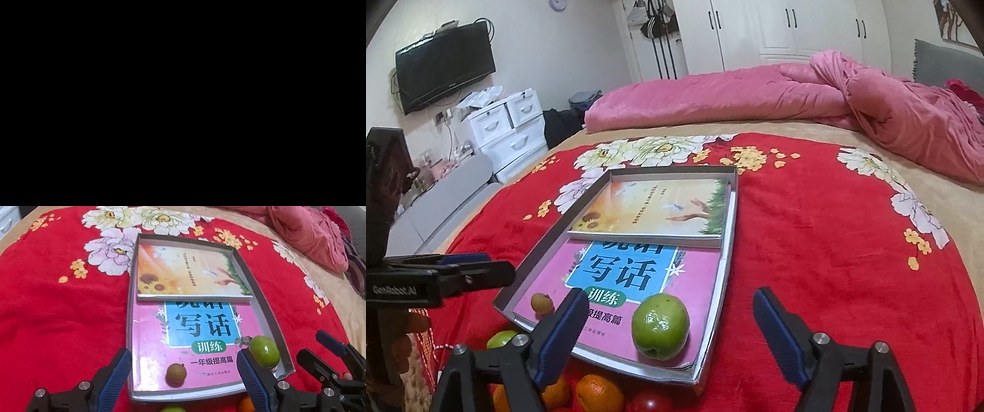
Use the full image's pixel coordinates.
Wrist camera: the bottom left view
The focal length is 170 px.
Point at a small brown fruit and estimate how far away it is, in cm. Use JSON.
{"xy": [176, 374], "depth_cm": 17.5}
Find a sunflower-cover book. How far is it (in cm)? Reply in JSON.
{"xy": [189, 274], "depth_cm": 30.0}
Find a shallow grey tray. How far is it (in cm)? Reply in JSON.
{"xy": [267, 310], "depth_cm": 27.5}
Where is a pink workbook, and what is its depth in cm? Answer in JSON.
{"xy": [148, 337], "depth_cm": 21.6}
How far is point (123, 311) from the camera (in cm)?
23.0
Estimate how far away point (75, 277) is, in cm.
23.3
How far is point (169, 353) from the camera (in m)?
0.210
